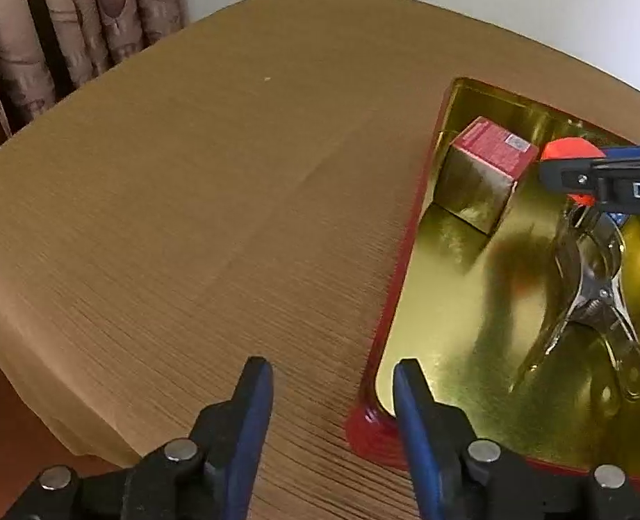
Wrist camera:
Operator: The point at x=457, y=204 is how far from the camera in centimetres? Roughly is fine. Tell me briefly.
Robot: Relative to the camera, the point at x=457, y=204 sits at a depth of 23 cm.
Operator: Report the depth value at the point at x=295, y=149. (Unit: centimetres) Roughly is fine. Tell me briefly.
Robot: The camera sees the point at x=295, y=149 at a depth of 29 cm.
Operator: how far away is the point at x=453, y=436 from the point at x=457, y=204
(Unit: centimetres) Roughly is fine. Tell me briefly.
Robot: The point at x=453, y=436 lies at a distance from the point at x=457, y=204 of about 17 cm.
